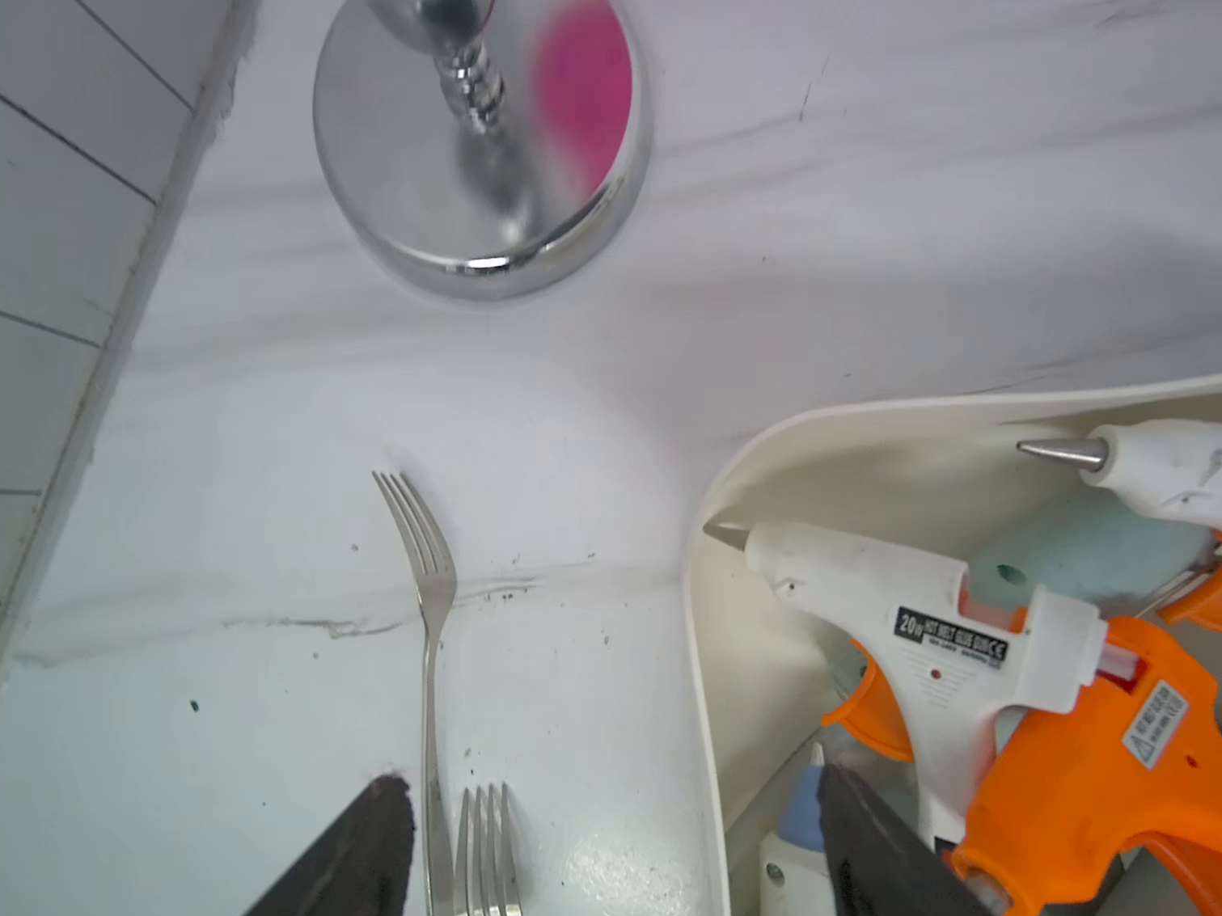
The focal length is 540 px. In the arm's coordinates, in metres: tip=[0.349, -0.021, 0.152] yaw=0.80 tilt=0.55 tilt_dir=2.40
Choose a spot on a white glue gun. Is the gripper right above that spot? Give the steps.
White glue gun: at (1192, 470)
Spot straight below the gripper: (603, 639)
Gap right in the image ≈ 0.170 m
Gap up in the image ≈ 0.059 m
Image right, in the arm's axes = (cos(yaw), sin(yaw)) = (cos(0.80), sin(0.80)) = (0.697, 0.717)
Image up, in the arm's axes = (-sin(yaw), cos(yaw)) = (-0.717, 0.697)
Move = gap right × image right + gap up × image up = 0.170 × (0.697, 0.717) + 0.059 × (-0.717, 0.697) = (0.076, 0.163) m
Goal = tip + move = (0.349, -0.021) + (0.076, 0.163) = (0.425, 0.142) m
Distance to move = √(0.076² + 0.163²) = 0.180 m
Lined up (within 0.02 m)? 0.180 ≥ 0.02, so no
